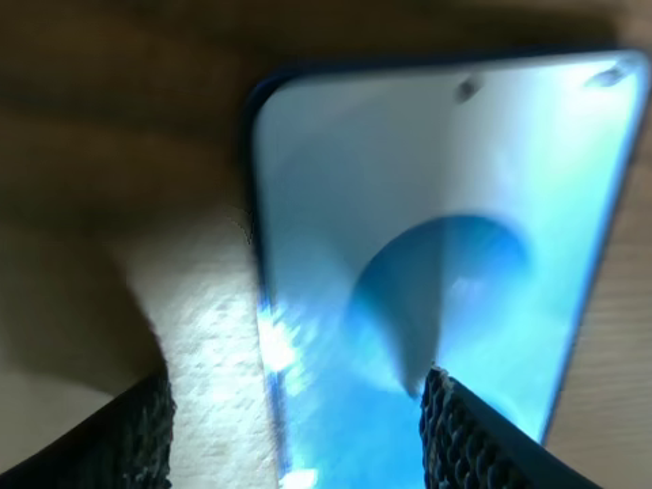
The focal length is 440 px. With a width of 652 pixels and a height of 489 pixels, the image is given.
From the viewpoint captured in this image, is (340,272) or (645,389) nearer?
(340,272)

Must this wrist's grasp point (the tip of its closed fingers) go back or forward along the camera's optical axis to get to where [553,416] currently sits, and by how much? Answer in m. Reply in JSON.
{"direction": "forward", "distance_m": 0.047}

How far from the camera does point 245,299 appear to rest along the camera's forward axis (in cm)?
9.2

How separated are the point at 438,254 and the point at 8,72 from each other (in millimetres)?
81

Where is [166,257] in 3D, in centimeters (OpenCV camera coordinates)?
(-3.1, 0.2, 8.4)

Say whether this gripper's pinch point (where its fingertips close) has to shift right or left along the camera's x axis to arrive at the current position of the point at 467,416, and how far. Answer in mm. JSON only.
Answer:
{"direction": "right", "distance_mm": 30}

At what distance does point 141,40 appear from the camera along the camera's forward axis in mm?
67

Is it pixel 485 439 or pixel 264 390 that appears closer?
pixel 485 439

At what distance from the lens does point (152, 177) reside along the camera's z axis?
0.249ft

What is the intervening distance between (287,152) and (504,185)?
44 mm

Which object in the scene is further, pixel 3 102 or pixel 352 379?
pixel 352 379

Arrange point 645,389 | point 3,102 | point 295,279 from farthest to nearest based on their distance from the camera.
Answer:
point 645,389 → point 295,279 → point 3,102

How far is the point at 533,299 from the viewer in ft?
0.34

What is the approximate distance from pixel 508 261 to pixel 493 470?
0.149ft

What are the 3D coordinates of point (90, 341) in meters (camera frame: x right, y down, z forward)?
(-0.048, 0.020, 0.087)

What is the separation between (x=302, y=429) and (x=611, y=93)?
0.316ft

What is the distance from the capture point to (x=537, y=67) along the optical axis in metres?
0.08

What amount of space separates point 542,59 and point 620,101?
0.059ft

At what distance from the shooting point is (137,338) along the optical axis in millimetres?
89

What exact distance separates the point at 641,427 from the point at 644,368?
3.1 centimetres

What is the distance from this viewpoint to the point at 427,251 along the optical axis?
91 mm

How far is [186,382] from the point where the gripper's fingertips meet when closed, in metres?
0.03

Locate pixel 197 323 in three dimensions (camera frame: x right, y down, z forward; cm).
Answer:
(-2.7, 1.7, 9.2)

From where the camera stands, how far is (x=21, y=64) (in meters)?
0.06

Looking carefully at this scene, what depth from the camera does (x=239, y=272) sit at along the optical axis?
89 millimetres

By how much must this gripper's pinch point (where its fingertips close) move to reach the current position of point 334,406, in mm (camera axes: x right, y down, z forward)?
(8, 5, 9)

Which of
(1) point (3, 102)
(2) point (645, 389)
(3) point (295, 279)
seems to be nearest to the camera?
(1) point (3, 102)
